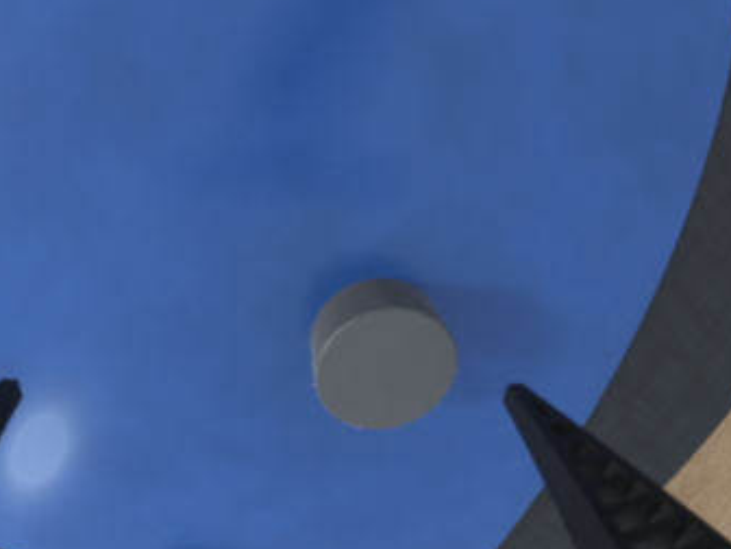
Q1. What is the depth value of the cylinder located at <381, 354>?
A1. 18.2 cm

Q2. Find the distance between the spot at pixel <420, 460> and the camera.
A2. 24.4 cm

Q3. If I drew a straight line from the spot at pixel <420, 460> to the cylinder located at <381, 354>, how long would it be?
A3. 9.2 cm

Q4. Depth-wise, which is further back, the spot at pixel <403, 380> or the spot at pixel <116, 478>?
A4. The spot at pixel <116, 478>

